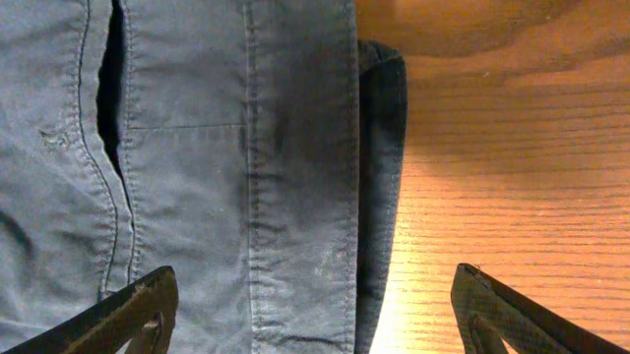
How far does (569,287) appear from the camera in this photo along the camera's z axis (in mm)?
145

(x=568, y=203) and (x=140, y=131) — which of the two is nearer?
(x=568, y=203)

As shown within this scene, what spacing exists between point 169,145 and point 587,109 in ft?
0.620

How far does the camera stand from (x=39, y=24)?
0.165 m

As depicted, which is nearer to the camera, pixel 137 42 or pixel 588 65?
pixel 588 65

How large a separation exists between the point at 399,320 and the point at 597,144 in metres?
0.119

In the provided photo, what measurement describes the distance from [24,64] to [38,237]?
3.85 inches

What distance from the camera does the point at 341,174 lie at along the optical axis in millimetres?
148

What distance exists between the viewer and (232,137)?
15.3 centimetres

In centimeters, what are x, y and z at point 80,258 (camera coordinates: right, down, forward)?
(-13.4, 4.8, 18.2)

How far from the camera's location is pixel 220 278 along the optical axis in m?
0.166

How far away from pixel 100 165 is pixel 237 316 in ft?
0.356

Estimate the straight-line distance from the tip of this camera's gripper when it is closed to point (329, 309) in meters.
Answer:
0.072

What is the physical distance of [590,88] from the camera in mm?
131

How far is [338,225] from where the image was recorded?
152 millimetres

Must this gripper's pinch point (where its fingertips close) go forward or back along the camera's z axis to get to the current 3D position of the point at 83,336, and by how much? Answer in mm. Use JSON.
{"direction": "back", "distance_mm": 35}

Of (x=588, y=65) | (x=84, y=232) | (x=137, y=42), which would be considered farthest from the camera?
(x=84, y=232)

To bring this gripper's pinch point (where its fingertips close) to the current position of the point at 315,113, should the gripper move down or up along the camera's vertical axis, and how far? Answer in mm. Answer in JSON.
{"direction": "up", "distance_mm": 63}

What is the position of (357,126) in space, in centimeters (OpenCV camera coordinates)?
(2.0, -2.2, 14.3)

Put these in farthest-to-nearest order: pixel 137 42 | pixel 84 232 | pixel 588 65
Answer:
pixel 84 232
pixel 137 42
pixel 588 65

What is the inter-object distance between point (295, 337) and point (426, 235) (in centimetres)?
8.5

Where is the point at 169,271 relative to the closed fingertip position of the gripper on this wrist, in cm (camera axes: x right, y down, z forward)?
(-4.1, -0.7, -0.3)

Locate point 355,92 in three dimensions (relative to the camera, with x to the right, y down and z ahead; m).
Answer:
(0.019, -0.037, 0.141)

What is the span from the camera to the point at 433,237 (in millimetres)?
152

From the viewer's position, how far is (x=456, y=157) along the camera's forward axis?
5.67 inches

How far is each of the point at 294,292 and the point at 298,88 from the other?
99 millimetres

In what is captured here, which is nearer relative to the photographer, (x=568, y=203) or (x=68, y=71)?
(x=568, y=203)
